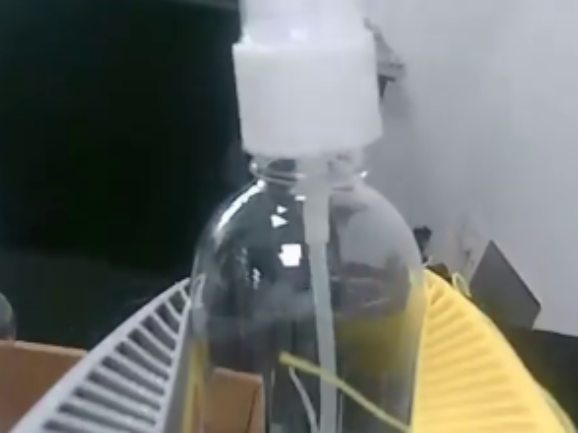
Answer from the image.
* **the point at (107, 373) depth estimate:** 3.8 in
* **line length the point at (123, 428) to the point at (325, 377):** 1.4 in
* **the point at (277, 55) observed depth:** 3.9 in
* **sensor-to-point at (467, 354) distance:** 4.0 in
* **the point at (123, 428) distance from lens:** 3.5 in
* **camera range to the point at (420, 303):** 4.5 in
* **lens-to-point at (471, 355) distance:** 4.0 in
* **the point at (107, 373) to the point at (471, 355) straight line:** 2.4 in
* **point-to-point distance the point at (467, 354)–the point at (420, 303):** 0.6 in
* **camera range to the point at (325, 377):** 4.2 in
